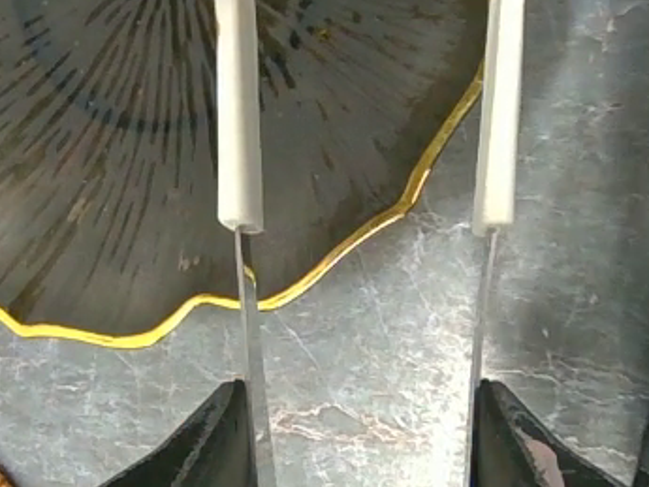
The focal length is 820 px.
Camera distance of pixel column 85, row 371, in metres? 0.286
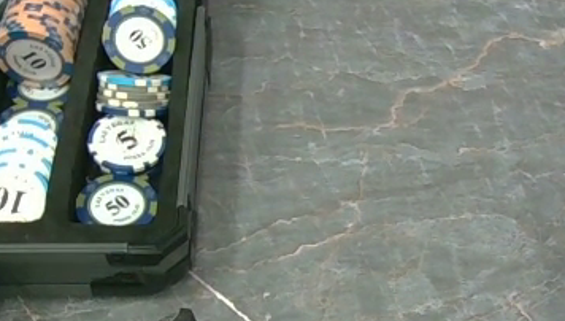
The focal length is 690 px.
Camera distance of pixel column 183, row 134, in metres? 0.389
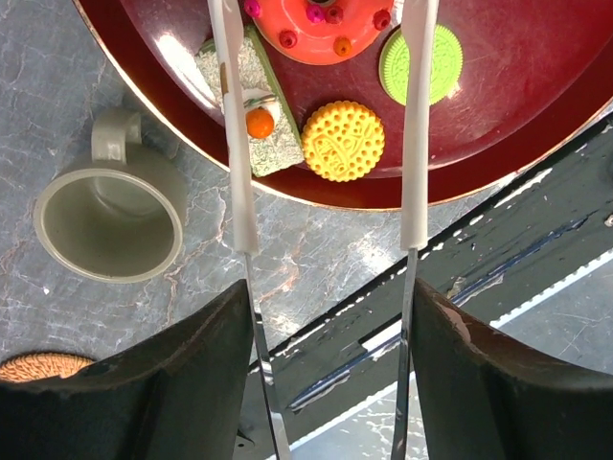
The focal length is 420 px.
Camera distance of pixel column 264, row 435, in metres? 0.419
